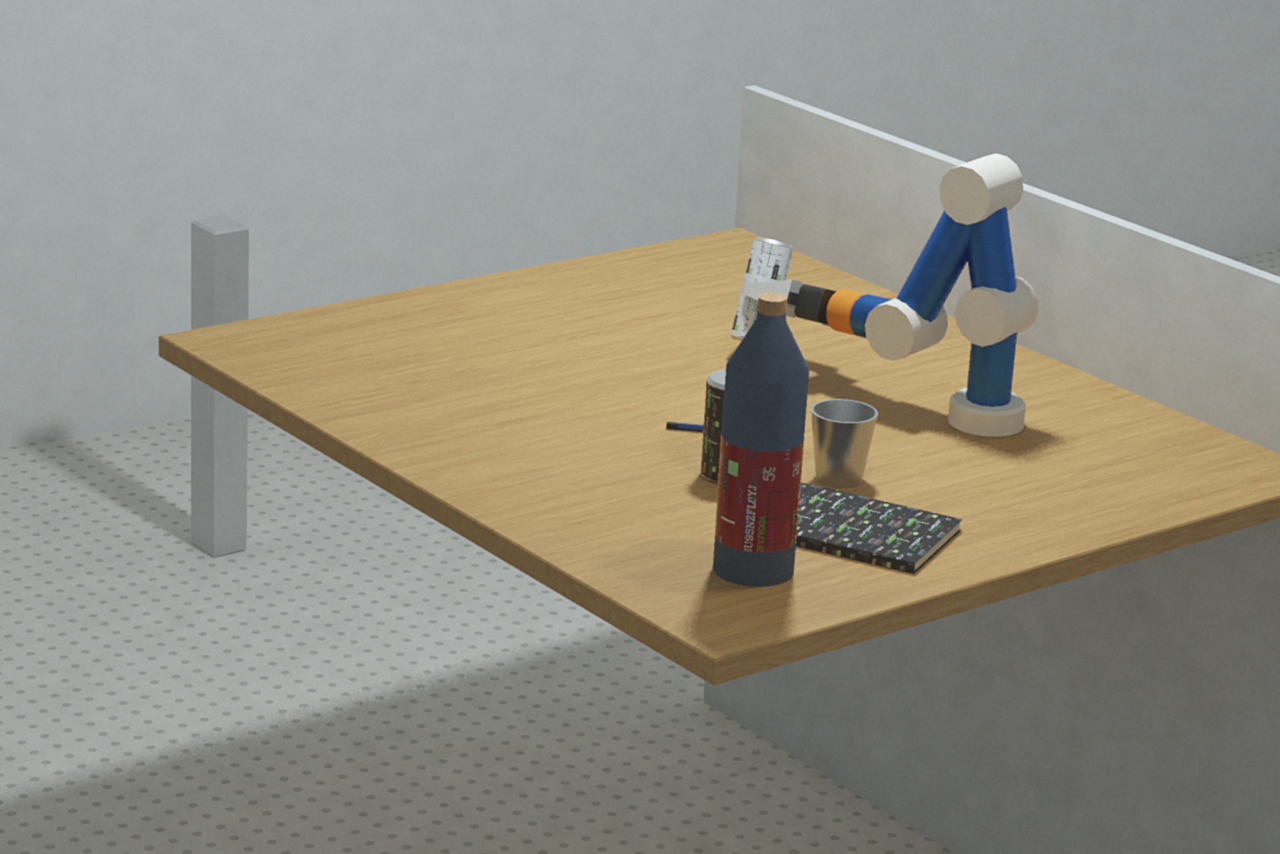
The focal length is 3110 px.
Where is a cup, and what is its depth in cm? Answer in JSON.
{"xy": [841, 441], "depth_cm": 355.4}
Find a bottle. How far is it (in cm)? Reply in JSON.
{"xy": [761, 452], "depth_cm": 325.3}
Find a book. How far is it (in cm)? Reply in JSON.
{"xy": [871, 529], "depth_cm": 343.8}
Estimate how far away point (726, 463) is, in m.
3.281
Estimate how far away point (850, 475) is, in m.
3.578
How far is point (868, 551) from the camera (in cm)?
338.0
